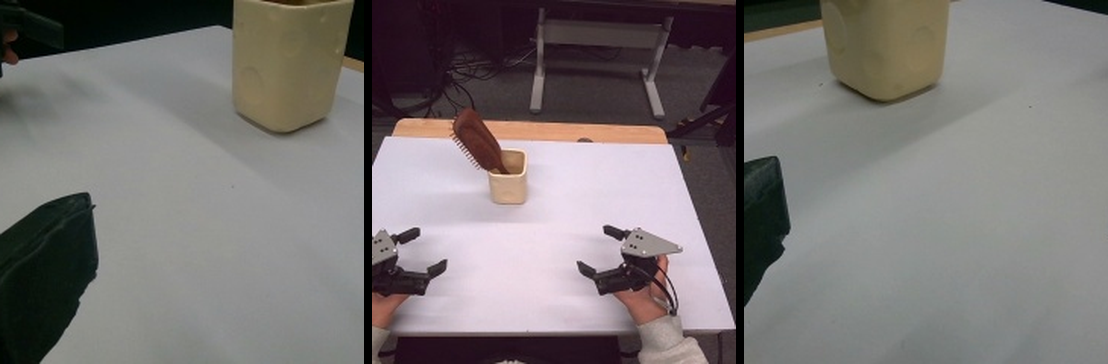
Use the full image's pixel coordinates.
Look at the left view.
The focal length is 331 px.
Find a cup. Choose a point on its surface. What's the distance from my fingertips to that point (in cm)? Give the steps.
Where the fingertips would meet: pixel (252, 200), depth ≈ 11.2 cm
Cup: pixel (288, 61), depth ≈ 26.4 cm
Ahead = object depth - fingertip depth = 26.4 - 11.2 = 15.2 cm
Right of the fingertips ≈ 4.1 cm
Down from the fingertips ≈ -10.3 cm
Total distance = √(ahead² + right² + down²) = √(15.2² + 4.1² + (-10.3)²) = 18.8 cm
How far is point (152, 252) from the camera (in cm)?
20.0
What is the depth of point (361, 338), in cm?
15.8
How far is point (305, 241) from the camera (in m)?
0.207
